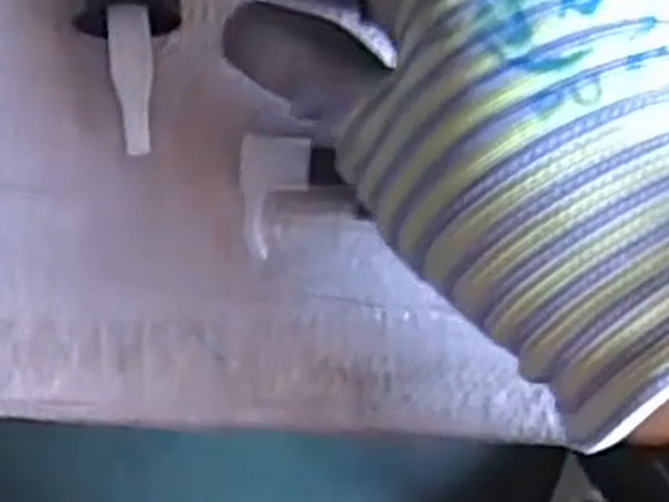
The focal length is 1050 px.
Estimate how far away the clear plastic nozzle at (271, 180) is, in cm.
31.7
